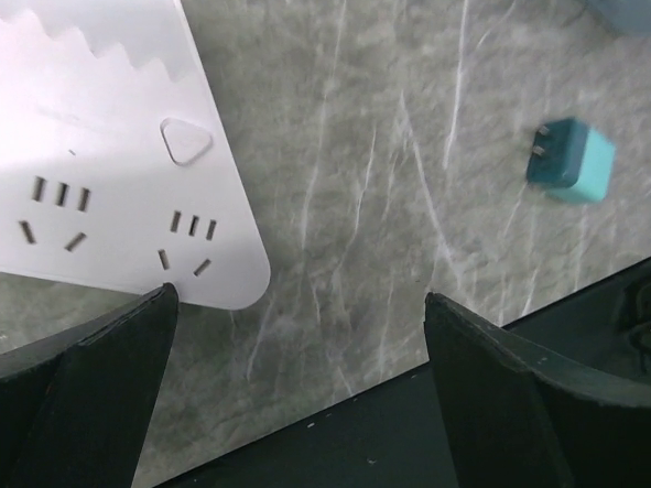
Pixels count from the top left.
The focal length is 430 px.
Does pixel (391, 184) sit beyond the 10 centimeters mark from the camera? Yes.
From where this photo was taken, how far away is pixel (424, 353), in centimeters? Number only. 24.3
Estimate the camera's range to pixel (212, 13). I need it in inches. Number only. 7.3
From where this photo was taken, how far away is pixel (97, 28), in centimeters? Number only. 12.9
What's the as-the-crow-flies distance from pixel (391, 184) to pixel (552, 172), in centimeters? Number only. 10.6
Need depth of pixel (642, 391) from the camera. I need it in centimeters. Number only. 6.9
